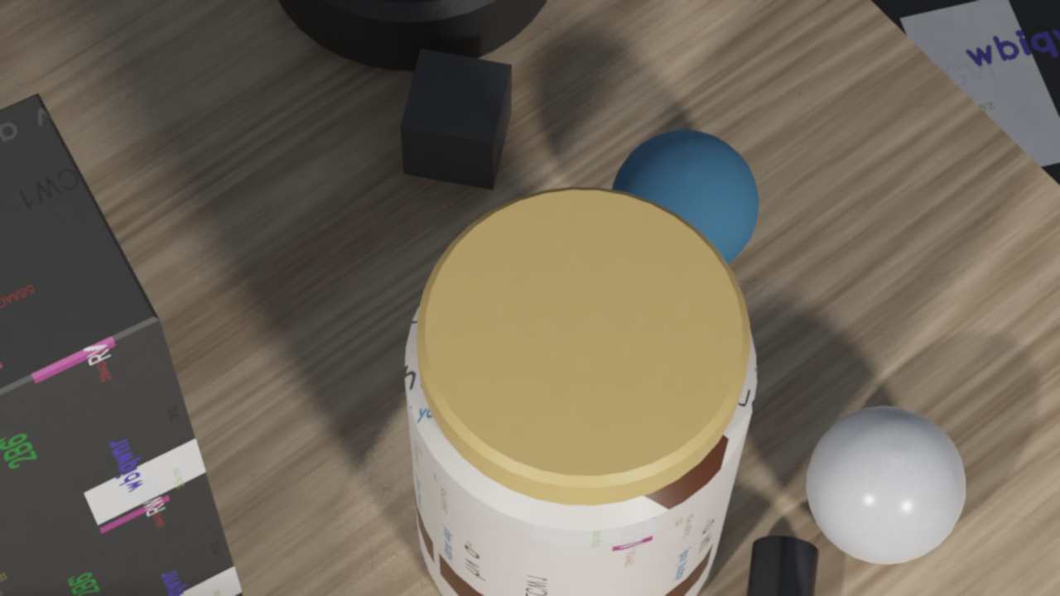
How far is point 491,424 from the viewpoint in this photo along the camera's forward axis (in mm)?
507

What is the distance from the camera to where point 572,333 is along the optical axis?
518 millimetres

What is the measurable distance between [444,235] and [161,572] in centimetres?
16.3

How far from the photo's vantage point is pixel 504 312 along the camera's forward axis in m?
0.520

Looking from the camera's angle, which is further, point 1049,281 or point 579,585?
point 1049,281

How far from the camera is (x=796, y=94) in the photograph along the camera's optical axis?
0.693 m

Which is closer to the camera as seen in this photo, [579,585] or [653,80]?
[579,585]

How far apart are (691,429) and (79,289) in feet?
0.474

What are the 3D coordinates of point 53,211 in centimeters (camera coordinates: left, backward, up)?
(9.5, -44.8, 1.7)

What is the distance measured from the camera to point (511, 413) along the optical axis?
508 millimetres

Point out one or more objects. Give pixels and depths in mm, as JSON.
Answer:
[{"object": "ball", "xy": [886, 484], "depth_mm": 591}]

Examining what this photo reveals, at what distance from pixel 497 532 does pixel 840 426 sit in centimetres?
12.0

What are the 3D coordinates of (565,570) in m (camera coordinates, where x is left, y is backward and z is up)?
(-0.008, -0.542, -0.066)

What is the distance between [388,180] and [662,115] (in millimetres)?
86

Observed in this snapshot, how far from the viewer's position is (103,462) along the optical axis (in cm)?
47.8

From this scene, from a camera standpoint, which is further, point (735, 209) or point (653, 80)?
point (653, 80)

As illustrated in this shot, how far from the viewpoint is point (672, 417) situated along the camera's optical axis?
1.668 ft

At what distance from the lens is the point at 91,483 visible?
19.05 inches
